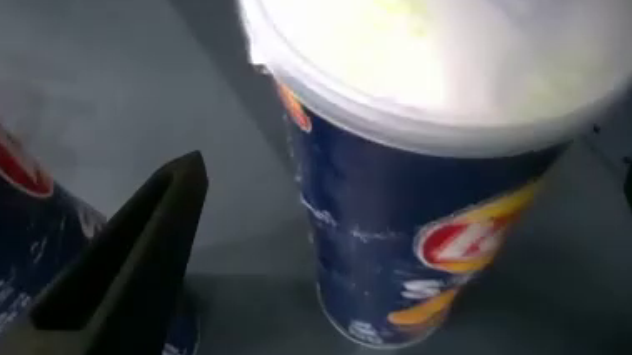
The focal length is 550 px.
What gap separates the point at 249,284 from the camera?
10.68 inches

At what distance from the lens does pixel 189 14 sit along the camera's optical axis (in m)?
0.355

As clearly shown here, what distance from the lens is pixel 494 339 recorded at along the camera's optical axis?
0.253 metres

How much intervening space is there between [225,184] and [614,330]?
0.689 feet

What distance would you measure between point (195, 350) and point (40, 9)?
24.0 cm

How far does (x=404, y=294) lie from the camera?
0.504ft

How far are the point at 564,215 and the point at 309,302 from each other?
14.2 centimetres

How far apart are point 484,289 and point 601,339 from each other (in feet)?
0.198

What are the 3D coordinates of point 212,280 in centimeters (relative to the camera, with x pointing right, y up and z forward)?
(-5.0, -5.1, 27.3)

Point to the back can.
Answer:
(442, 107)

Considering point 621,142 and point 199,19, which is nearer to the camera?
point 621,142

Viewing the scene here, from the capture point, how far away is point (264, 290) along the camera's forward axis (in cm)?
26.9

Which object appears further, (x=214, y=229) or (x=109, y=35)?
(x=109, y=35)

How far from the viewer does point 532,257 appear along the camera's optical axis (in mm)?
270

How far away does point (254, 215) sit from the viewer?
0.946 ft

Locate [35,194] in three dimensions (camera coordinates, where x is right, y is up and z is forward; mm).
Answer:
(-63, -4, 130)

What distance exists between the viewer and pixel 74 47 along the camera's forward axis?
345 millimetres

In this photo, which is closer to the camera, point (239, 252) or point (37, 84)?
point (239, 252)
